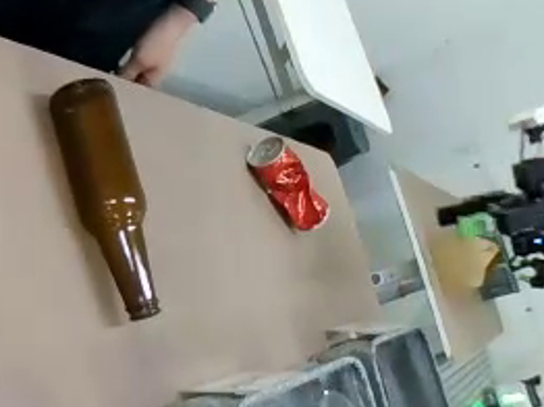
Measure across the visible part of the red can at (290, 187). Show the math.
Real size ≈ 12.9 cm
Opposite edges: (258, 141), (317, 224)
Size in pixels = √((317 − 258)² + (224 − 141)²) = 102 px
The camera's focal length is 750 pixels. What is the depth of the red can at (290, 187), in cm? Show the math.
Depth = focal length × real size / size in pixels = 750 × 12.9 / 102 = 94.9 cm
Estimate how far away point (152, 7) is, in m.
0.76
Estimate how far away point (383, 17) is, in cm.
356.4
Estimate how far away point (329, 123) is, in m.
3.54
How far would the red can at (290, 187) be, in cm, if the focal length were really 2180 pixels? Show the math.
Depth = focal length × real size / size in pixels = 2180 × 12.9 / 102 = 275.7 cm
